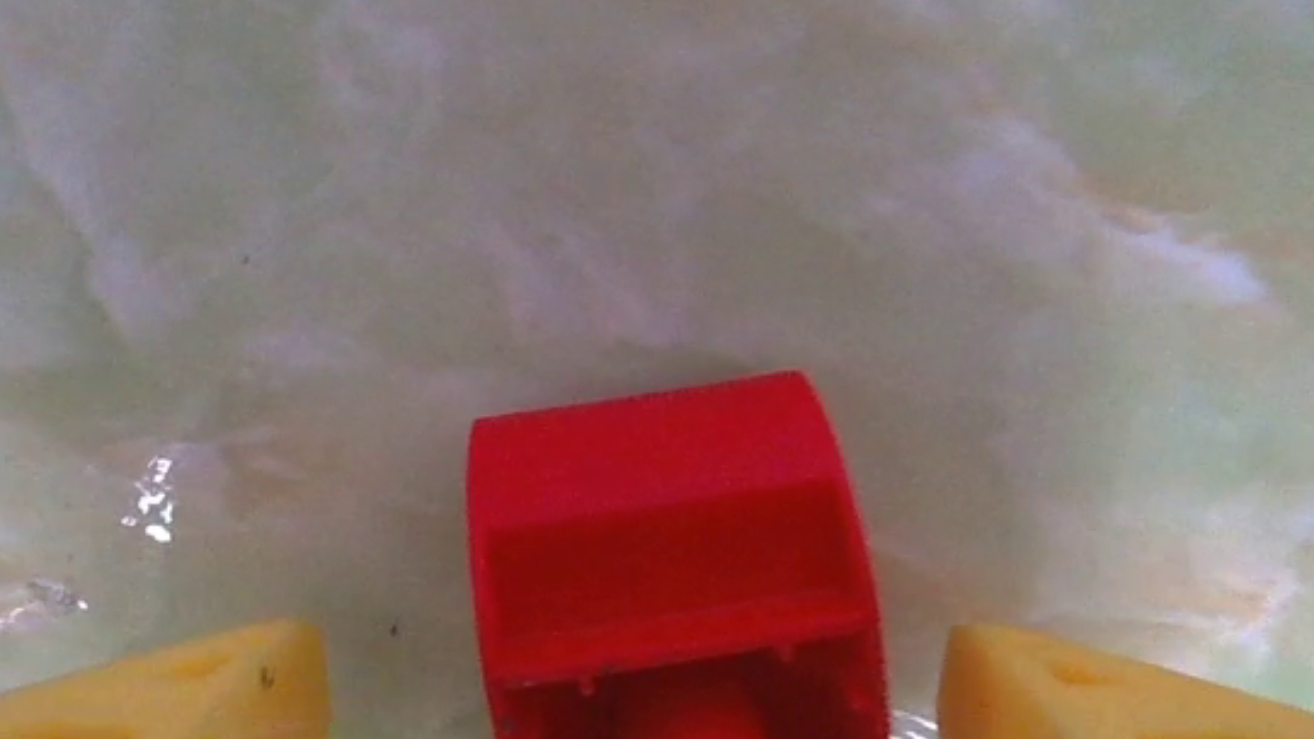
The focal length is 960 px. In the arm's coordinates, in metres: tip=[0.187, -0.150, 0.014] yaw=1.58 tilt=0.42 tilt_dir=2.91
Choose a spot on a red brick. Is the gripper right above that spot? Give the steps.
Red brick: at (670, 609)
Going straight down, the gripper lands at: (631, 611)
Gap right in the picture ≈ 0.002 m
Gap up in the picture ≈ 0.008 m
Picture right, in the arm's axes = (cos(yaw), sin(yaw)) = (cos(1.58), sin(1.58)) = (-0.009, 1.000)
Picture up, in the arm's axes = (-sin(yaw), cos(yaw)) = (-1.000, -0.009)
Move = gap right · picture right + gap up · picture up = 0.002 · (-0.009, 1.000) + 0.008 · (-1.000, -0.009) = (-0.008, 0.002) m
Target = tip + move = (0.187, -0.150) + (-0.008, 0.002) = (0.179, -0.148) m
Length of the move = √((-0.008)² + 0.002²) = 0.008 m
Lined up (within 0.02 m)? 0.008 < 0.02, so yes
